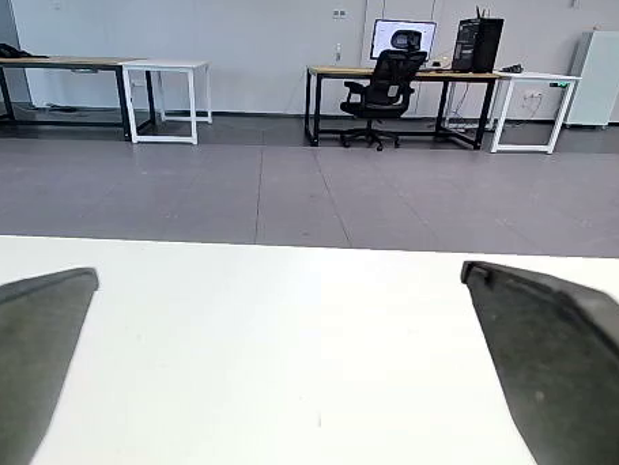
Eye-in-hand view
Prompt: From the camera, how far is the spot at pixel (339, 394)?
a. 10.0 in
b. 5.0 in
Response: a. 10.0 in

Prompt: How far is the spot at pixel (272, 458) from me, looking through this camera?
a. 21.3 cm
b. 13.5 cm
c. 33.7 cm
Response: a. 21.3 cm

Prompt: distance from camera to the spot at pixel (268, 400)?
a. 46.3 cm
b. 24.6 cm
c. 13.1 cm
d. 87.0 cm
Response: b. 24.6 cm

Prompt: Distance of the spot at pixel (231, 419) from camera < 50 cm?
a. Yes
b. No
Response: a. Yes

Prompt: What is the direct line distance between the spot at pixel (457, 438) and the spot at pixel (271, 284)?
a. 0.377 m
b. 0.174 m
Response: b. 0.174 m

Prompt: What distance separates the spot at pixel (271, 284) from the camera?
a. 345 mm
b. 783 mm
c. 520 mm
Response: a. 345 mm

